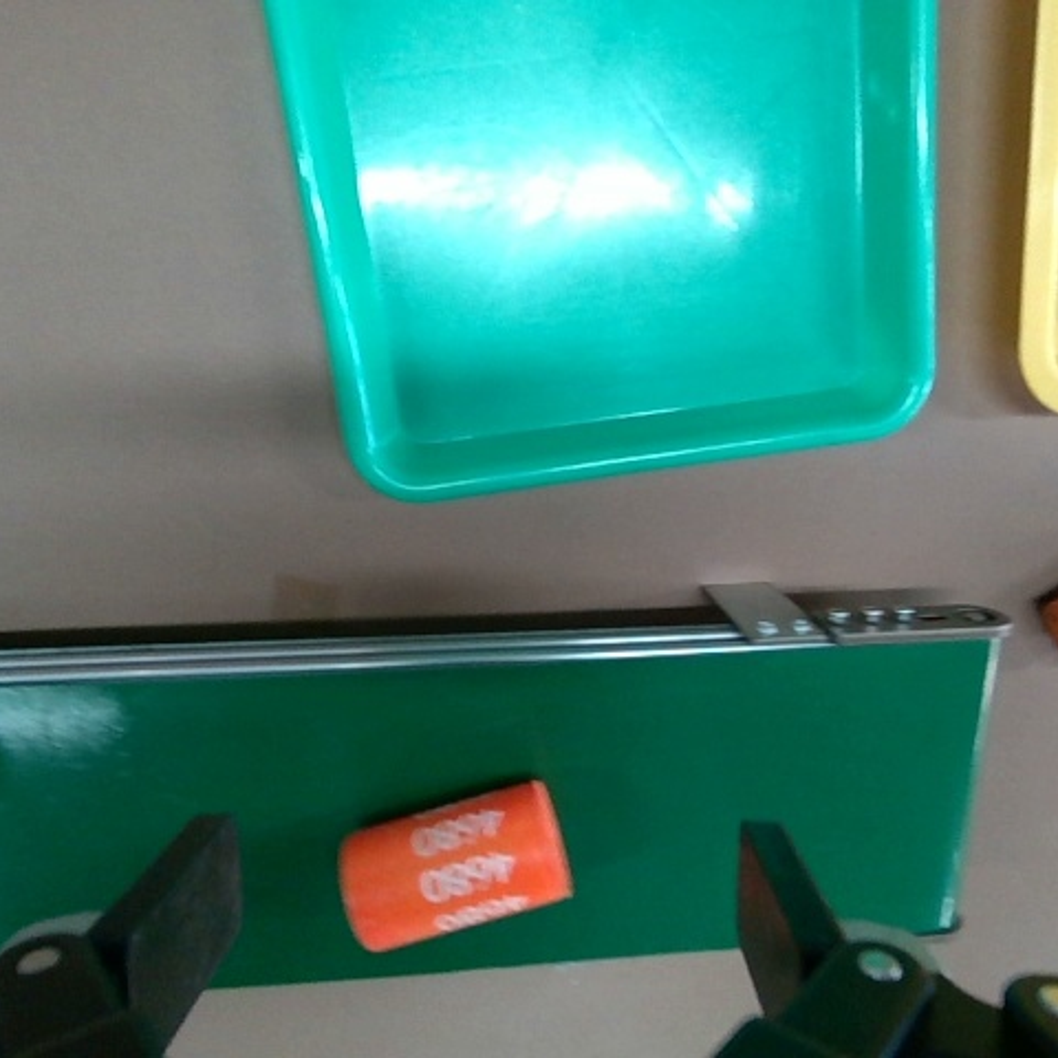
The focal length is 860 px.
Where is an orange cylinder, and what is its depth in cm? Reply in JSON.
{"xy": [455, 865], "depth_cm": 33.0}
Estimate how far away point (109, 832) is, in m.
0.340
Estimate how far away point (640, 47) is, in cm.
34.0
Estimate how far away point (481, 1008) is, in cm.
47.1
